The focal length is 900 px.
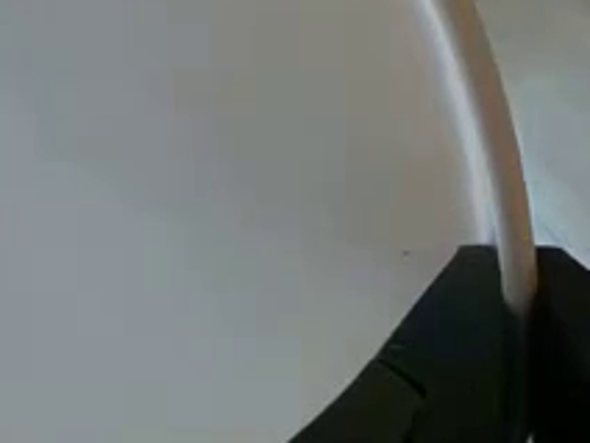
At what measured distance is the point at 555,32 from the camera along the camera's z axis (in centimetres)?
29.7

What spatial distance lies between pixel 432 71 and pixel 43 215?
0.263ft

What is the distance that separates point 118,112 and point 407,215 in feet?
0.167

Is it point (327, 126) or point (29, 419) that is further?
point (29, 419)

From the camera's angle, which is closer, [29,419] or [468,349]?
[468,349]

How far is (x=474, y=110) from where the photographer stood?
9.4 centimetres

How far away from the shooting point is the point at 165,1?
126mm

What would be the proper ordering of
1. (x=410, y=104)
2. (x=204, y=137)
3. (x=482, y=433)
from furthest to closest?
1. (x=204, y=137)
2. (x=410, y=104)
3. (x=482, y=433)

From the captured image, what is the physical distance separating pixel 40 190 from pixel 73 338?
2.6 centimetres

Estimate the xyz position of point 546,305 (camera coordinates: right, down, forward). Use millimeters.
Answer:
(25, 8, 86)

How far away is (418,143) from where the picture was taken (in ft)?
0.356

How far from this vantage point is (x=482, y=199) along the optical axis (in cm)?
10.1

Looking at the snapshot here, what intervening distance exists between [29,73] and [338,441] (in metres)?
0.102

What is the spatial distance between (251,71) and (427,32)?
31mm

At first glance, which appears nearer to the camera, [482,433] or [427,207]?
[482,433]

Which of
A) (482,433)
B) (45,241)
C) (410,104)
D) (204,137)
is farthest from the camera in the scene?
(45,241)

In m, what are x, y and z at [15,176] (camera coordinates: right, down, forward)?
(-0.045, -0.008, 0.157)

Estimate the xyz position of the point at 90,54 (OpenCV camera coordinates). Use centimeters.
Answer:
(-3.0, -2.5, 13.9)

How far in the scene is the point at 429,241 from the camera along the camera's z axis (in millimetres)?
113

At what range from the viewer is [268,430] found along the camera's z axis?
145 mm

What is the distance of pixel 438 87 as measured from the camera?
4.04 inches

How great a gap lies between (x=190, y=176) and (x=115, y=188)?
0.053 feet

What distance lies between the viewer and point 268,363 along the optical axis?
14.0cm
